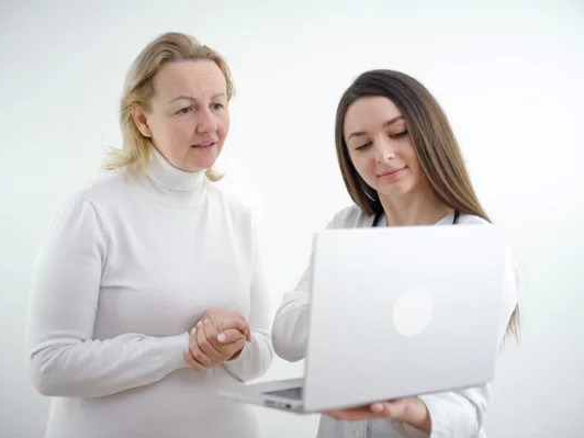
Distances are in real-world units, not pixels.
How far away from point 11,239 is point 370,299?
2144mm

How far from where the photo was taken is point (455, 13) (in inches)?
145

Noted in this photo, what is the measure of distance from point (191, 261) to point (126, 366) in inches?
12.5

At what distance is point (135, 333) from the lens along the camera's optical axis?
6.21ft

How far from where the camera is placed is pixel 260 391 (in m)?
1.36

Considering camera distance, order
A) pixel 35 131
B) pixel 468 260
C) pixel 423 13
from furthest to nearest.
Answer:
pixel 423 13 → pixel 35 131 → pixel 468 260

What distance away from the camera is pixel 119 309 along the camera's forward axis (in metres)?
1.90

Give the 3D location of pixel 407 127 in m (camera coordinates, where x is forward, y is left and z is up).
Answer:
(1.78, -0.26, 0.21)

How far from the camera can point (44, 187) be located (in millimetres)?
3105

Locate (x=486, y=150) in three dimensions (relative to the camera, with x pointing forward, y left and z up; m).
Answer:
(3.75, -0.93, 0.32)

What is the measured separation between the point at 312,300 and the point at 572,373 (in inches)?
118

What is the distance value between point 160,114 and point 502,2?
7.78 feet

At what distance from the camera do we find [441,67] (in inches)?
145

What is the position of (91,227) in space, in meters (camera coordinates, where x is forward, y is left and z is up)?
(1.85, 0.47, -0.02)

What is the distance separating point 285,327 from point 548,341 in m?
2.45

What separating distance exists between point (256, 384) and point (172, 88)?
32.6 inches

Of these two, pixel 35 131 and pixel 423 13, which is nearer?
pixel 35 131

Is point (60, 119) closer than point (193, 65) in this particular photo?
No

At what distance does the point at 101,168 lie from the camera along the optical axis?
6.84 ft

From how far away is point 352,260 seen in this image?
4.22ft

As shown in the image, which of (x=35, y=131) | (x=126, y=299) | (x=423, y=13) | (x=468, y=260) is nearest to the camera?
(x=468, y=260)

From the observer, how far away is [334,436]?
1835 millimetres

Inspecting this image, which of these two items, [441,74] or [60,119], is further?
[441,74]
